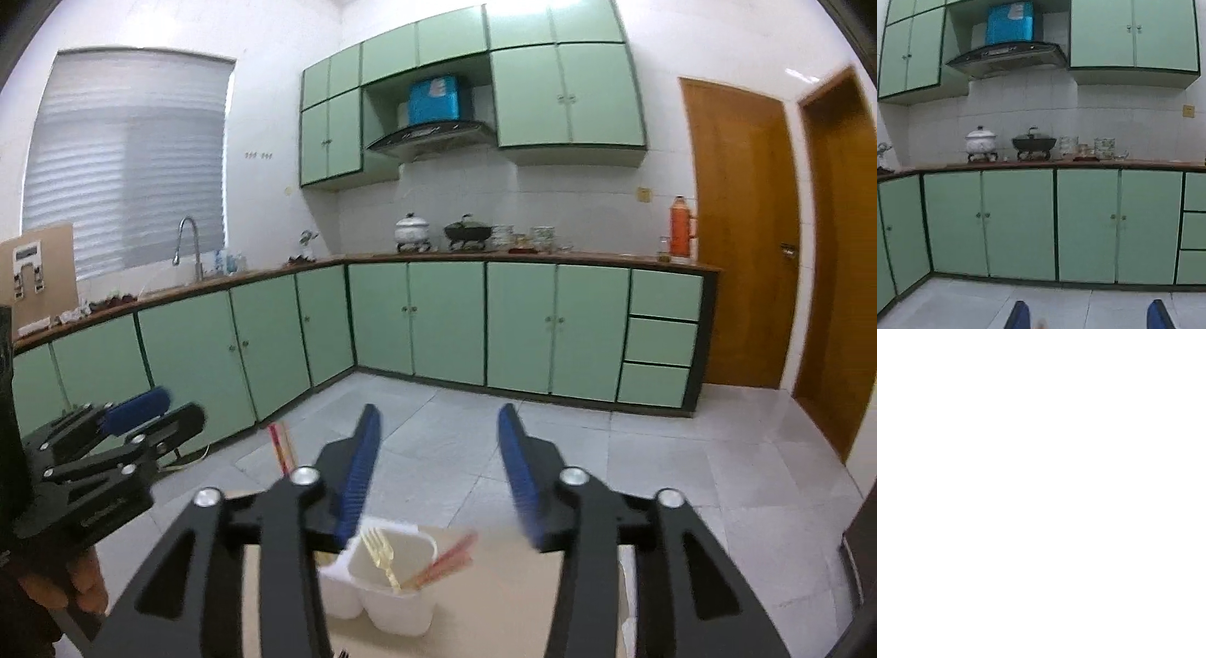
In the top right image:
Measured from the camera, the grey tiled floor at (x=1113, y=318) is 1.38 m away.
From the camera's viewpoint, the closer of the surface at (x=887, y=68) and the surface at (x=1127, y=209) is the surface at (x=1127, y=209).
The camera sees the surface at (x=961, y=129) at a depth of 2.46 m.
